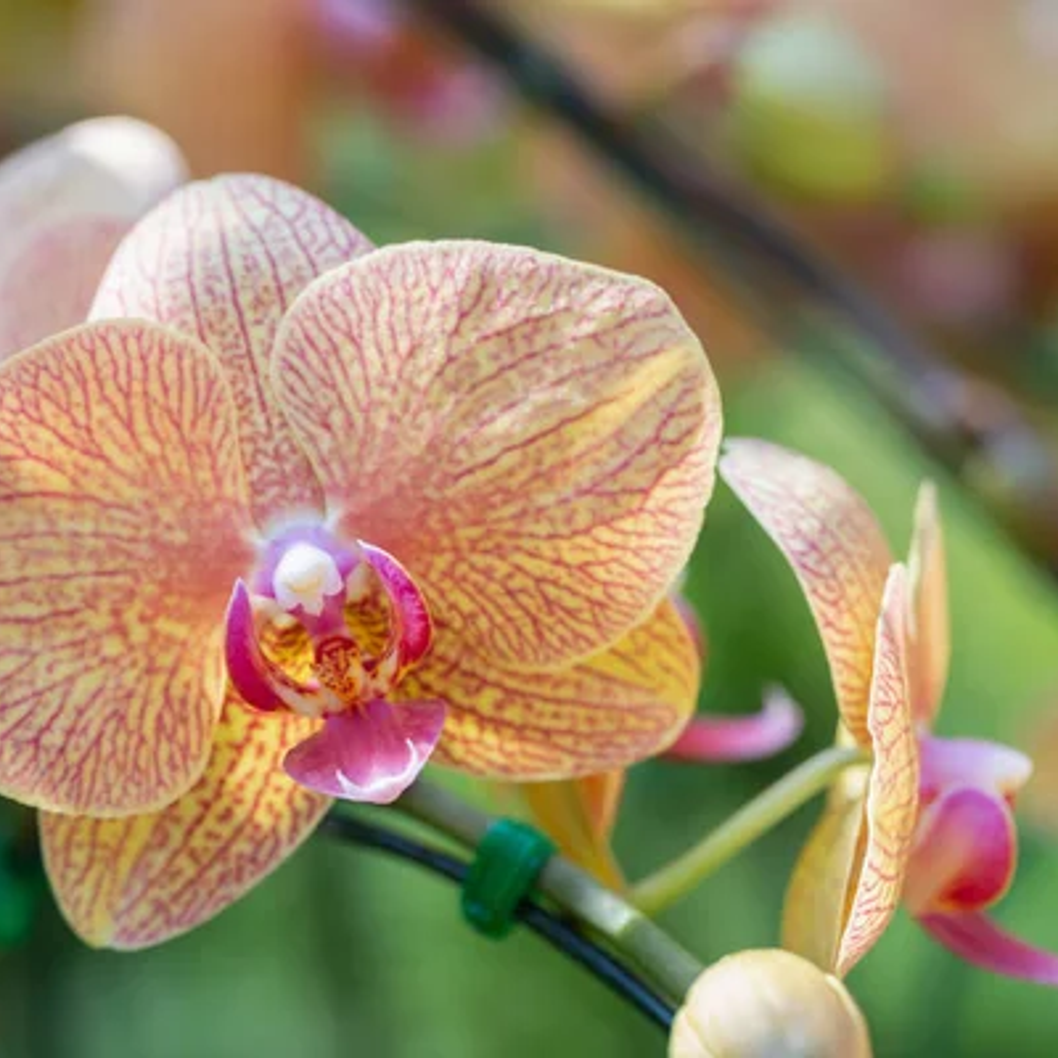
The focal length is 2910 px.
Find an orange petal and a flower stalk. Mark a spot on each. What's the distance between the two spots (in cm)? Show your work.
Orange petal: at (62, 569), depth ≈ 27.2 cm
Flower stalk: at (567, 892), depth ≈ 26.7 cm
Gap in the image plane ≈ 5.5 cm
Depth gap = 27.2 - 26.7 = 0.5 cm
Straight-line distance = √(gap in the image plane² + depth gap²) = √(5.5² + 0.5²) = 5.5 cm
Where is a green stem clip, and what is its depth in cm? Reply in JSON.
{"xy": [503, 876], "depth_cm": 26.8}
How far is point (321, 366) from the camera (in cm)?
27.5
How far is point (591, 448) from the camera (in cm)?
27.2
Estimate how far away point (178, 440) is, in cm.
27.4
